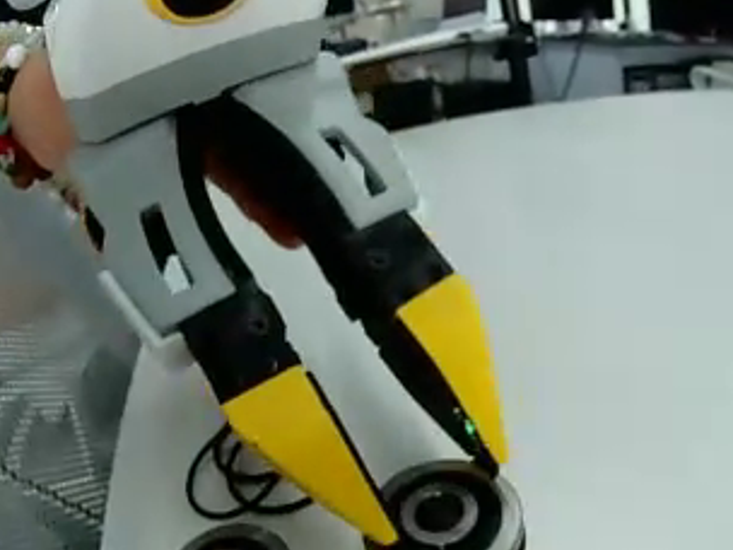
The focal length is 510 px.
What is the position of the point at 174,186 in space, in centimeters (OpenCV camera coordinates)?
(-5.0, -2.3, 12.4)

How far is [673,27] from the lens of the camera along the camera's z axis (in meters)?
2.421

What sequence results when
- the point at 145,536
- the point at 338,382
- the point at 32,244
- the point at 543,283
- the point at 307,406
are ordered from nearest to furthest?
1. the point at 307,406
2. the point at 145,536
3. the point at 338,382
4. the point at 543,283
5. the point at 32,244

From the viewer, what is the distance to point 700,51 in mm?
1597

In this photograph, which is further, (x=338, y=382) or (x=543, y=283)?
(x=543, y=283)

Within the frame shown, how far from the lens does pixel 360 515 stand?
0.107 m

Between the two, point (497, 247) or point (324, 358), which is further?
point (497, 247)

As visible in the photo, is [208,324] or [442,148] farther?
[442,148]

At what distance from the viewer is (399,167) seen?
5.50 inches

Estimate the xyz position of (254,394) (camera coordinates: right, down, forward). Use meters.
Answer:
(-0.025, 0.026, 0.108)

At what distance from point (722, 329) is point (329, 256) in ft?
0.549

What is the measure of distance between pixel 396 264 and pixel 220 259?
43mm

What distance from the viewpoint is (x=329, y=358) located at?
223 millimetres

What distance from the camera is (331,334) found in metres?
0.241

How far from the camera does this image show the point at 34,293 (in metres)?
0.255

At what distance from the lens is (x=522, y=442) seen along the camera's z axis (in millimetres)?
155

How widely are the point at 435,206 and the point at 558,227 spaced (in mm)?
97

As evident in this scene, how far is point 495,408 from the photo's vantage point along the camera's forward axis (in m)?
0.119

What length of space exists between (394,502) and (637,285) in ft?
0.549

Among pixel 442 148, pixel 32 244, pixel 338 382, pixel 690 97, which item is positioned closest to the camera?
pixel 338 382

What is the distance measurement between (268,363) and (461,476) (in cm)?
5.9

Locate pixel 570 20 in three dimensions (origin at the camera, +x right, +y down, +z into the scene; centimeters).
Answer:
(98.9, -134.8, 225.3)

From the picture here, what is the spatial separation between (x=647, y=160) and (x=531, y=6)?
2332 mm
